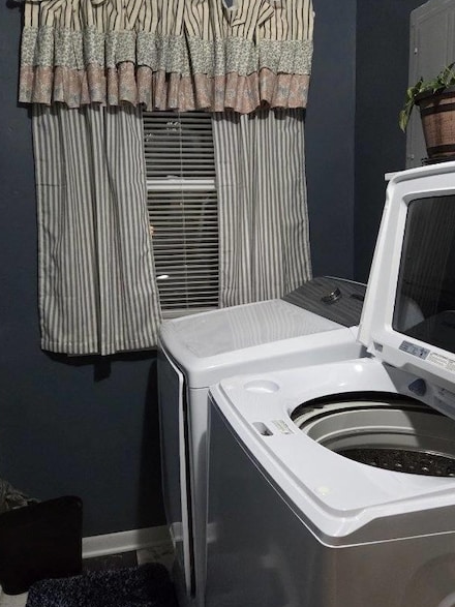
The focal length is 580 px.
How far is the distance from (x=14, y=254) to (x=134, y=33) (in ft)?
3.18

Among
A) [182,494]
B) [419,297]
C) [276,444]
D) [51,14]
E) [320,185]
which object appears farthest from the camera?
[320,185]

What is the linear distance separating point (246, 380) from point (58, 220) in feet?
4.17

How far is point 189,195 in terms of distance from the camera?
2.42m

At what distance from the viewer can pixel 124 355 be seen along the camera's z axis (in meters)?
2.43

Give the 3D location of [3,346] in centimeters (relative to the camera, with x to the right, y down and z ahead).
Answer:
(-90, 17, 234)

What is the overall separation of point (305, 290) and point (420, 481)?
4.17 feet

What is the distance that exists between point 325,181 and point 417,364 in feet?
4.87

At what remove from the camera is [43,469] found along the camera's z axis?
2448mm

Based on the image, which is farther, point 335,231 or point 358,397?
point 335,231

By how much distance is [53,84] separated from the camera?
6.95 feet

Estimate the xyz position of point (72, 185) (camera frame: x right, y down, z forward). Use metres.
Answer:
(-0.59, -0.45, 2.20)

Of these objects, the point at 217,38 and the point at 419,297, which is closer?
the point at 419,297

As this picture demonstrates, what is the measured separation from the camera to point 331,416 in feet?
4.41

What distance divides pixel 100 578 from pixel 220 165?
5.55 ft

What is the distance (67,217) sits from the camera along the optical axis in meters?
2.22

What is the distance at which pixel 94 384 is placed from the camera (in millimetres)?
2434

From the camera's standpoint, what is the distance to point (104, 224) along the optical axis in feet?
7.34

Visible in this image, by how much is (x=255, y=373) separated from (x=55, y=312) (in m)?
1.18

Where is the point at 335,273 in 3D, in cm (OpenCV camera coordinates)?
(50, -14, 264)

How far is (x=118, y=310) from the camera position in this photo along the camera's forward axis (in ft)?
7.56

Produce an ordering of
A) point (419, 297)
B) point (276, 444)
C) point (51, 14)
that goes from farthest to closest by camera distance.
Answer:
point (51, 14)
point (419, 297)
point (276, 444)

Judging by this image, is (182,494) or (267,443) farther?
(182,494)
